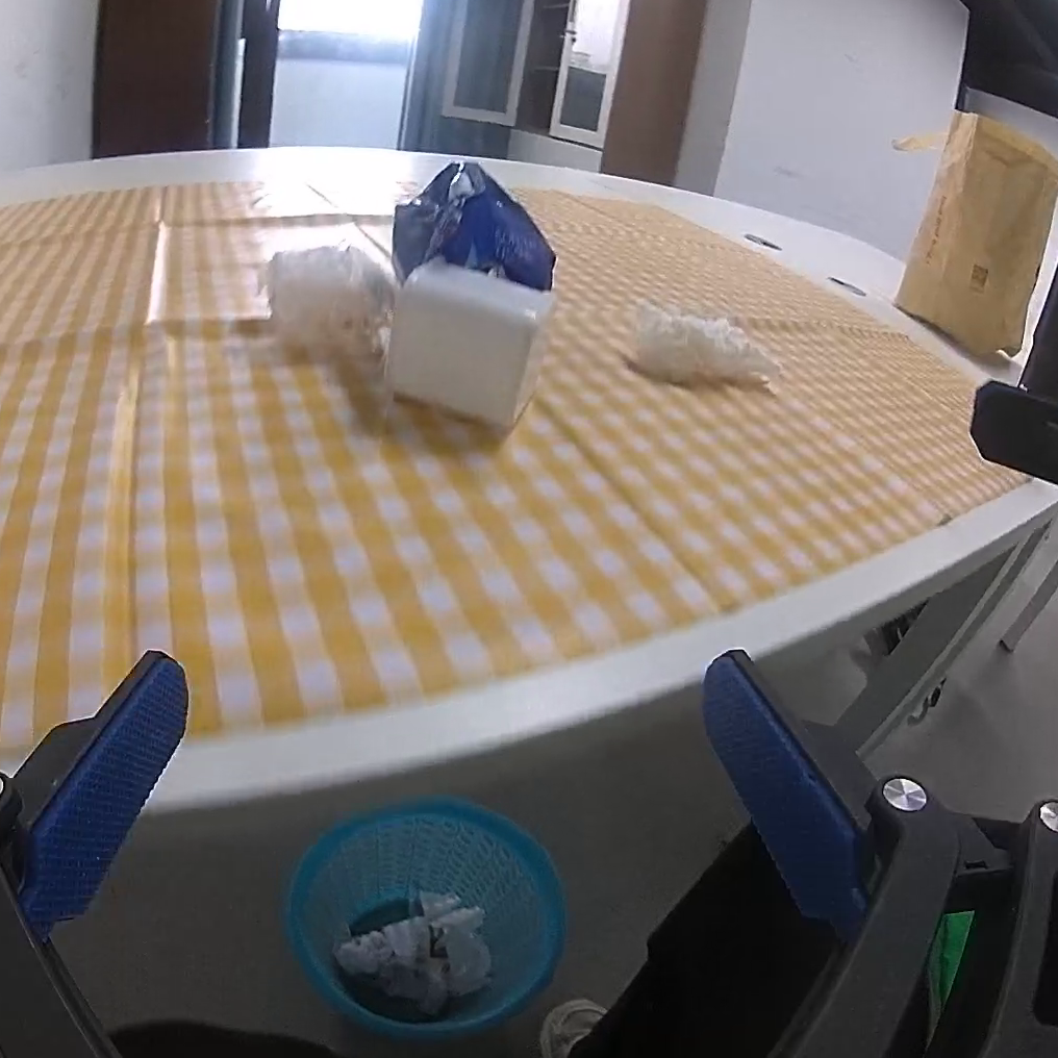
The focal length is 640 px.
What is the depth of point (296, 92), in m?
3.03
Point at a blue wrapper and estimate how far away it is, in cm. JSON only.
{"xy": [460, 220], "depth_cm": 28.5}
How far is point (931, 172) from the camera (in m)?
2.49
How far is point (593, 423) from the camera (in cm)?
30.2
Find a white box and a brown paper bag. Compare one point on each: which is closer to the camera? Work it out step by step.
White box: pixel (465, 342), depth ~ 26.1 cm
Brown paper bag: pixel (957, 285), depth ~ 64.0 cm
Depths: 26.1 < 64.0
Closer: white box
